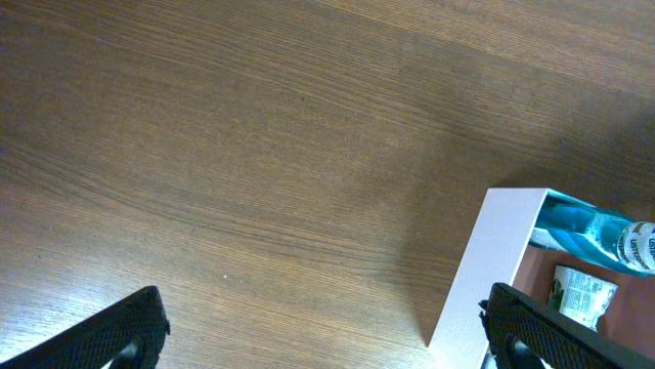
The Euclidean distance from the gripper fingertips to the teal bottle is 229 millimetres.
